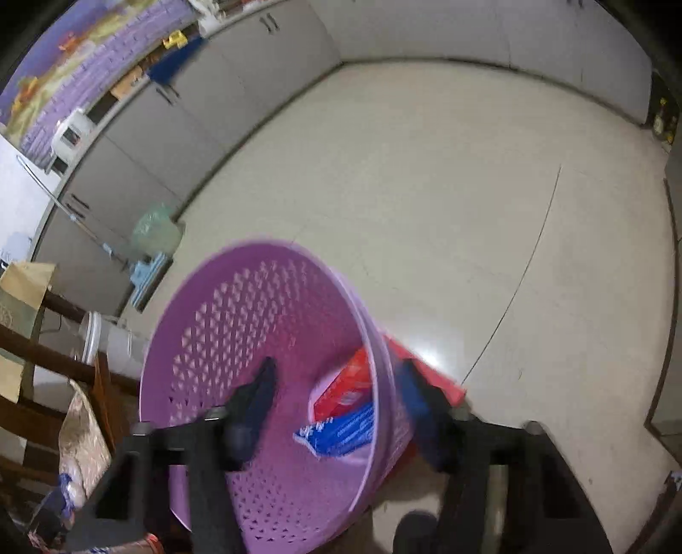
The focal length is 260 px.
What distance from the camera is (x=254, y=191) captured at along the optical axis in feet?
3.293

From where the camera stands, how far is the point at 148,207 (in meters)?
1.084

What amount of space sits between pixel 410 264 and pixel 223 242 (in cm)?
72.4

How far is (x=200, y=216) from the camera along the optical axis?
113.5 cm

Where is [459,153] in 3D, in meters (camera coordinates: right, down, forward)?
(0.377, -0.426, 0.652)

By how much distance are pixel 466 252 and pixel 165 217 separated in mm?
1272

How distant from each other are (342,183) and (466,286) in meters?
0.509

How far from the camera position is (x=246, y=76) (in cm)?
103.1

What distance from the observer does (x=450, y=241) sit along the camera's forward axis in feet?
1.832

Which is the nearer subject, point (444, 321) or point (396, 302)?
point (444, 321)

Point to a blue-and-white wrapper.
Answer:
(341,431)

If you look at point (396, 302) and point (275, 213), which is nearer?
point (396, 302)

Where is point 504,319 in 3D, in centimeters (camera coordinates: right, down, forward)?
(33.1, 5.2, 43.9)

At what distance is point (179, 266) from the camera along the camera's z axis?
1.034 metres

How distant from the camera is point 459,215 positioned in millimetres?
575

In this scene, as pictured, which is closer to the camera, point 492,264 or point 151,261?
point 492,264

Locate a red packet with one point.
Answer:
(348, 384)

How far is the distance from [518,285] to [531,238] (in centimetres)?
13.5

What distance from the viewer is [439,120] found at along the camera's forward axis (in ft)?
2.478
